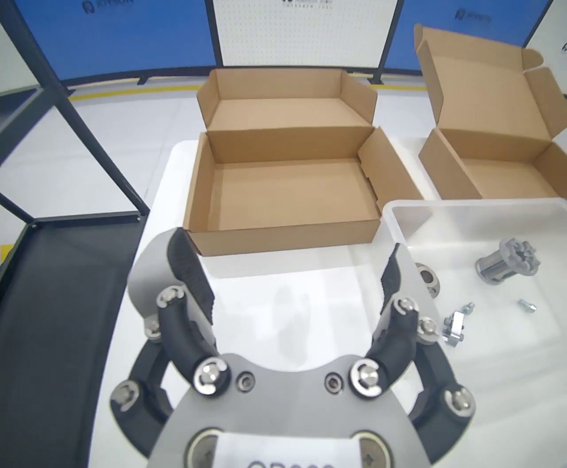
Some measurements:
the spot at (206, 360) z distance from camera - 0.063 m
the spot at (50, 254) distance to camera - 0.494 m
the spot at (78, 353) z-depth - 0.382 m
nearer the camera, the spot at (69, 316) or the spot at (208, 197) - the spot at (208, 197)
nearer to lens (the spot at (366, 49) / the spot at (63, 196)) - the spot at (63, 196)
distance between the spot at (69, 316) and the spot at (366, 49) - 2.307 m
